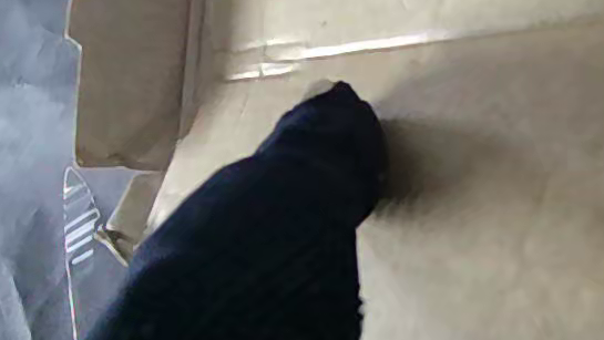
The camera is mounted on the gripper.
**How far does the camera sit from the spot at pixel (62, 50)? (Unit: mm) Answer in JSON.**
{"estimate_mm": 976}

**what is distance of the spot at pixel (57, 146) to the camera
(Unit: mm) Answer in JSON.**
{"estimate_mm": 934}

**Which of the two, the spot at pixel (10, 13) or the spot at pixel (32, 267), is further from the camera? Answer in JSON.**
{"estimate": "spot at pixel (10, 13)"}

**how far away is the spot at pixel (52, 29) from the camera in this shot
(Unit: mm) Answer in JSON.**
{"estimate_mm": 996}

